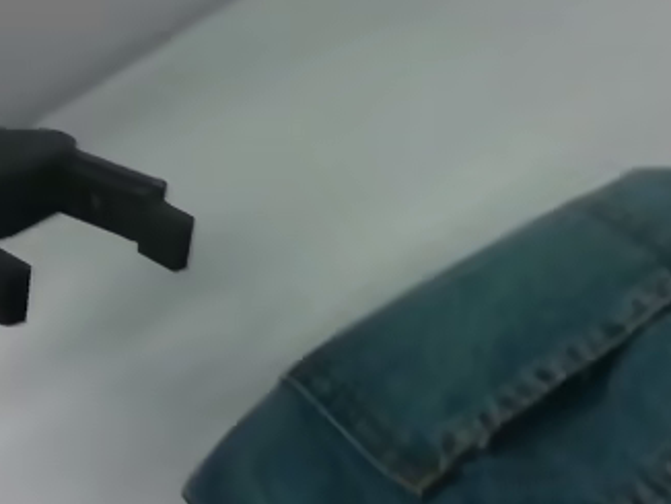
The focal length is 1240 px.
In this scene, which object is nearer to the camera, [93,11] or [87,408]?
[87,408]

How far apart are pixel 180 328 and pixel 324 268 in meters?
0.072

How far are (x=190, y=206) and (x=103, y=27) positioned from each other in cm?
23.2

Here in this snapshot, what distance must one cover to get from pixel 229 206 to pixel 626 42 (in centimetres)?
20.9

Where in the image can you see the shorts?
(612, 449)

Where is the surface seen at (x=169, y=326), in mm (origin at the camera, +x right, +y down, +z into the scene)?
(-75, 34, 565)

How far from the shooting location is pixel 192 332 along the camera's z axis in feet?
1.816

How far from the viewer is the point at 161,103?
2.552 feet

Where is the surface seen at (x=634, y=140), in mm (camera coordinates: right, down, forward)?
(124, -46, 520)

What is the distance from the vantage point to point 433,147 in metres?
0.589

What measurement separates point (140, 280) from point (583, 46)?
243mm

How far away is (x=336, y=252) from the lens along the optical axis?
1.817ft

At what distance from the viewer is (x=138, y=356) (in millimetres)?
555

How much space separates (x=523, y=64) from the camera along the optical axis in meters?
0.615

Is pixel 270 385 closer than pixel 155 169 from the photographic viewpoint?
Yes

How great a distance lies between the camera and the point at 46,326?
0.616 metres

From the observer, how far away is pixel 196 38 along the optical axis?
84.2 cm
